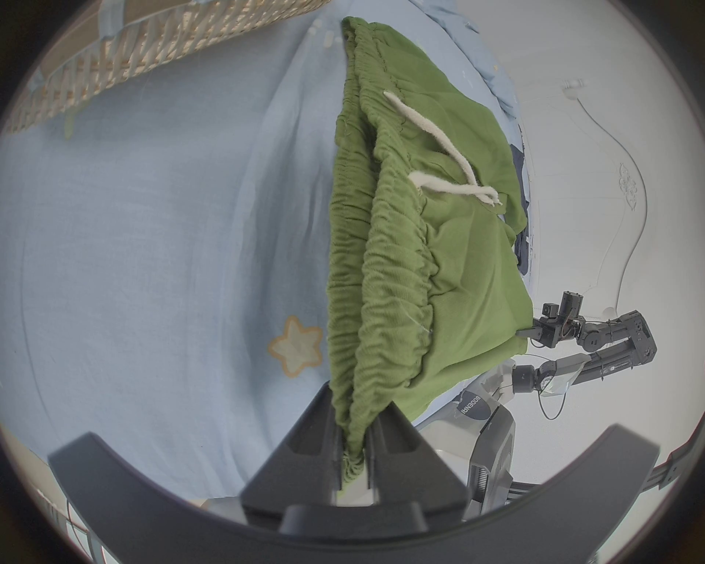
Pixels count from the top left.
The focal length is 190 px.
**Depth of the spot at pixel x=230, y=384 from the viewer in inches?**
3.3

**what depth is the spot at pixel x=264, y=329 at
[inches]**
3.8

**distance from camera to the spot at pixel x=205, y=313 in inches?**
3.0

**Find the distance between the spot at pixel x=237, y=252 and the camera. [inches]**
3.3

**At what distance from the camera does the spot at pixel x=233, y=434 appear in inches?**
3.3

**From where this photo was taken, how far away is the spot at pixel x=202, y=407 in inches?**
2.9

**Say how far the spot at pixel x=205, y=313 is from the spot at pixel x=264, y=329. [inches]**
1.3

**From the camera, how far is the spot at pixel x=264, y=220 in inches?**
3.6

